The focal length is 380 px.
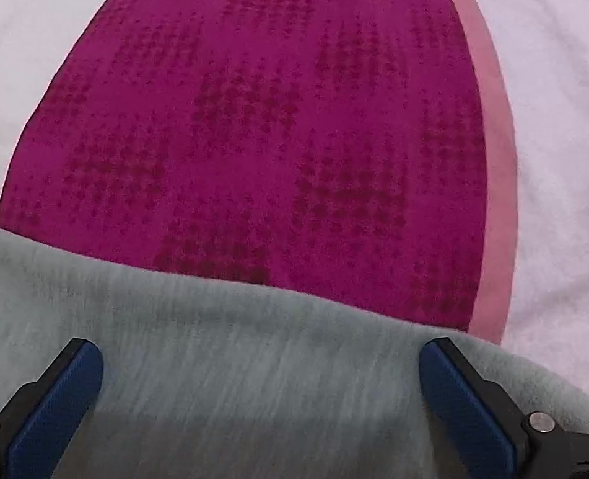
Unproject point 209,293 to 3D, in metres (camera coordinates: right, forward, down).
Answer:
(-0.022, 0.097, 0.014)

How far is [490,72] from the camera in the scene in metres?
0.14

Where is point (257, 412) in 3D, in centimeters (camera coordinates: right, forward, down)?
(-0.8, 8.8, 4.3)

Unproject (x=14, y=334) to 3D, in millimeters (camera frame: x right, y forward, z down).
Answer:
(-86, 92, 30)

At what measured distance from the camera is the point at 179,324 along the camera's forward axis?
0.10m

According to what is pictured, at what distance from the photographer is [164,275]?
9.9 cm

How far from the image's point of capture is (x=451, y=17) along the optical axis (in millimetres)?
148

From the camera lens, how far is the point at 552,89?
134 millimetres

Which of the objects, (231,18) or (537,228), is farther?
(231,18)

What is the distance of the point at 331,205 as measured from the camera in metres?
0.11

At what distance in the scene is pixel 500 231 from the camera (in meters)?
0.11

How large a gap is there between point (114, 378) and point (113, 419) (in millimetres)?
12

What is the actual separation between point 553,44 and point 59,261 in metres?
0.24

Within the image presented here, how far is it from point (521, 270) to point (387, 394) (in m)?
0.06

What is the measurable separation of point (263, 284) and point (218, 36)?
10.3cm

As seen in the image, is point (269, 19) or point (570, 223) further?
point (269, 19)

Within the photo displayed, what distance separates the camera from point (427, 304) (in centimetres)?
10.1

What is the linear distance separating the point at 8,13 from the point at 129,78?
5.65 inches

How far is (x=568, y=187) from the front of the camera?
11.6 centimetres

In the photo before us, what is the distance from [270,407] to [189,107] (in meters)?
0.10
